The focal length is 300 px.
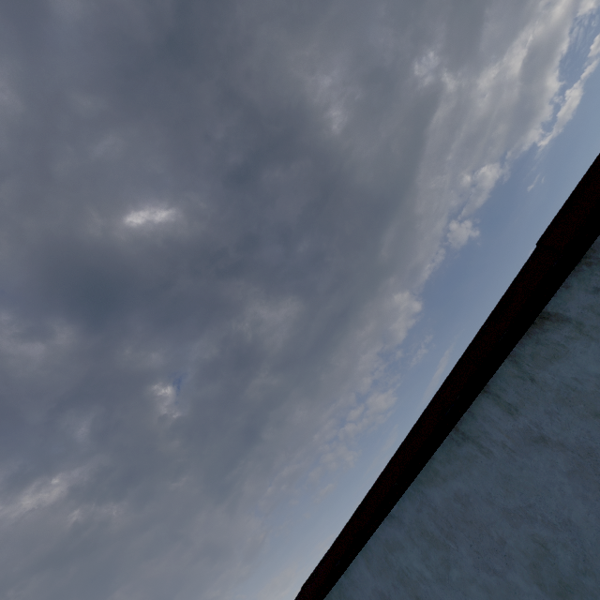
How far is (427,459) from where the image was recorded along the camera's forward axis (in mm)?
2855

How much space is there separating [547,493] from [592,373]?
0.97 metres

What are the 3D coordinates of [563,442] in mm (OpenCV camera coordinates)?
(1924, 1036, 2188)

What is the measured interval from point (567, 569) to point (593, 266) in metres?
2.18

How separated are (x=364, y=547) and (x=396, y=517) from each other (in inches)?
26.6

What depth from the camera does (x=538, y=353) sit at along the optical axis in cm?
230

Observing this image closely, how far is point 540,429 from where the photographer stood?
2.29 m

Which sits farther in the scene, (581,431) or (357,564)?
(357,564)

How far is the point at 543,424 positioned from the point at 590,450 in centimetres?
28

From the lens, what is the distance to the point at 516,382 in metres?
2.40

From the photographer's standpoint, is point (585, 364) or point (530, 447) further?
point (530, 447)

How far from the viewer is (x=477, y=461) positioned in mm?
2596

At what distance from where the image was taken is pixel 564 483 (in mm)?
2180

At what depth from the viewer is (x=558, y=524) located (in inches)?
86.7

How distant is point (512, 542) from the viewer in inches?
94.7

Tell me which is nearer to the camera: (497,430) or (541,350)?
(541,350)

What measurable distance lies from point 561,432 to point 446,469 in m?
1.00

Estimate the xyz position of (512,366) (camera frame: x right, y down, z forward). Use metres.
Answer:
(1.71, 0.53, 2.42)

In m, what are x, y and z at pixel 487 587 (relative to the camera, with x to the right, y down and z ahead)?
(1.58, 2.42, 2.53)

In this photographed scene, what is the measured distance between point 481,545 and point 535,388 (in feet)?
4.80

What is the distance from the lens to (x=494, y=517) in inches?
98.3

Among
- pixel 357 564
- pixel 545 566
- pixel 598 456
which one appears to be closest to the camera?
pixel 598 456

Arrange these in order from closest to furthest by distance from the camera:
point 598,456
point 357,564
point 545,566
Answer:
1. point 598,456
2. point 545,566
3. point 357,564
